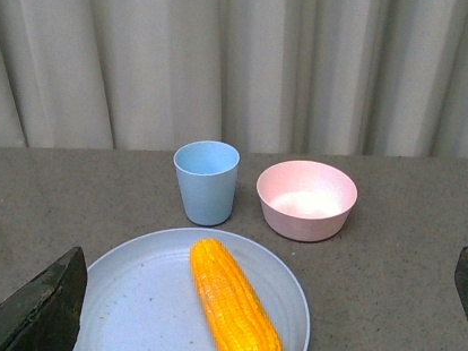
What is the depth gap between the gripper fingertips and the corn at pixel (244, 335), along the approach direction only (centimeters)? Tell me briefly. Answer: The gripper's remaining advance to be level with the corn at pixel (244, 335) is 16.3 cm.
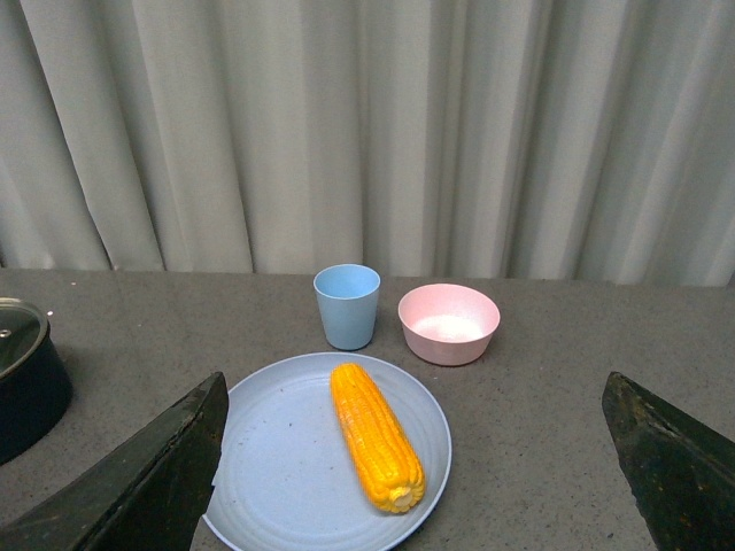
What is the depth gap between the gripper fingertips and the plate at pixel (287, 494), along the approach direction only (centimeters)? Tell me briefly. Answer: The gripper's remaining advance to be level with the plate at pixel (287, 494) is 16.6 cm.
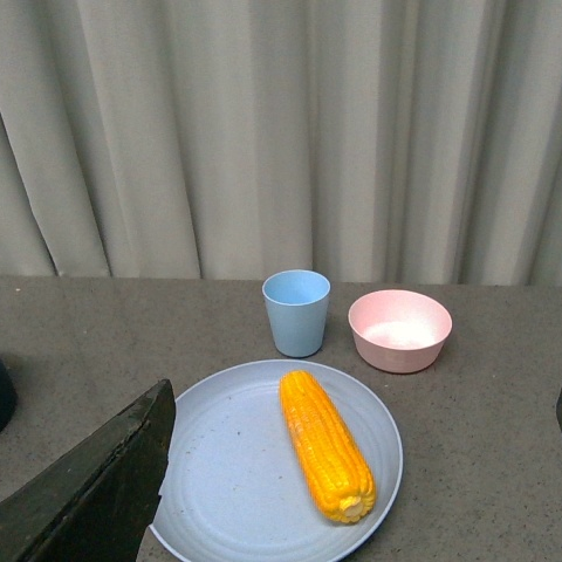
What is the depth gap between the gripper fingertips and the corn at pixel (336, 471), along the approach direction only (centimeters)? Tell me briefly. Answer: The gripper's remaining advance to be level with the corn at pixel (336, 471) is 16.4 cm.
